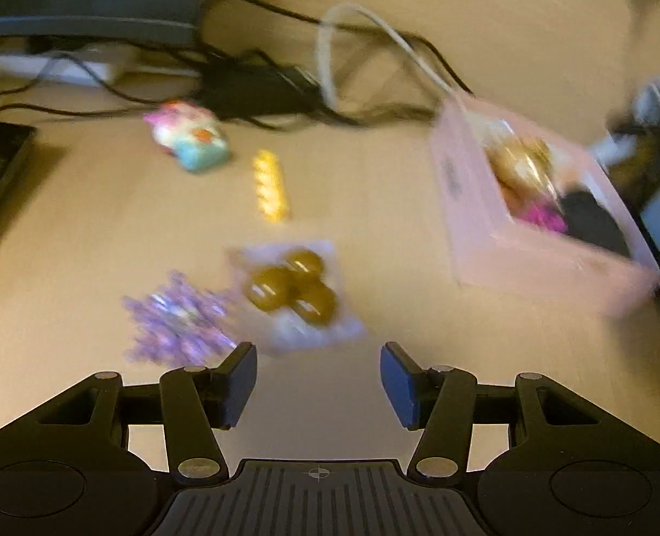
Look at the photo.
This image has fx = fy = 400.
1. closer one? pixel <505, 123> / pixel <365, 420>
Answer in JSON.
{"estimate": "pixel <365, 420>"}
2. How far does the camera sit from pixel <391, 192>? [inches] Answer in JSON.
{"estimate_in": 13.1}
3. Pixel <23, 106> and pixel <349, 338>: which is further from the camera? Answer in JSON.
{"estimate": "pixel <23, 106>"}
4. I'd like the distance from the camera to pixel <225, 78>. [inches] Answer in JSON.
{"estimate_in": 12.8}
5. What's the distance from my viewpoint to pixel <160, 508>? [inches] Answer in JSON.
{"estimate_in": 2.0}
6. What's the distance between pixel <23, 106> and pixel <349, 338>? [inches] Answer in JSON.
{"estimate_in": 14.1}
